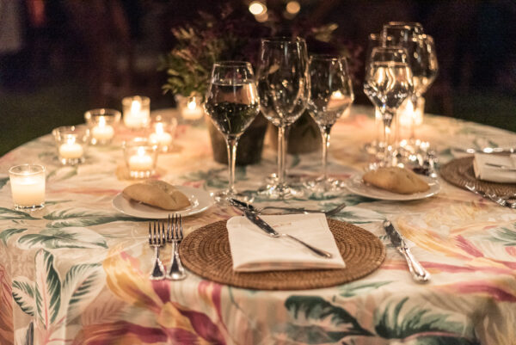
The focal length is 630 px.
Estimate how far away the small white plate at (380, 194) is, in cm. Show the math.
Edge pixels: (346, 186), (440, 189)
Real span ≈ 23.2 cm
Span in the image = sqrt((440 - 346)^2 + (189 - 186)^2) = 94 px
Depth = focal length * real span / span in the image = 630 * 23.2 / 94 = 155.5 cm
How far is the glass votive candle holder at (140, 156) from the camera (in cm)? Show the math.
Edge pixels: (140, 138), (140, 179)
Real span ≈ 11.5 cm
Span in the image = 179 - 138 = 41 px
Depth = focal length * real span / span in the image = 630 * 11.5 / 41 = 176.7 cm
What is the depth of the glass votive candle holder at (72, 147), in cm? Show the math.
Edge pixels: (70, 125), (70, 165)
Real span ≈ 11.7 cm
Span in the image = 165 - 125 = 40 px
Depth = focal length * real span / span in the image = 630 * 11.7 / 40 = 184.3 cm
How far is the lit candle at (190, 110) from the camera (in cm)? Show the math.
Edge pixels: (192, 96), (192, 121)
Real span ≈ 9.8 cm
Span in the image = 121 - 96 = 25 px
Depth = focal length * real span / span in the image = 630 * 9.8 / 25 = 247.0 cm
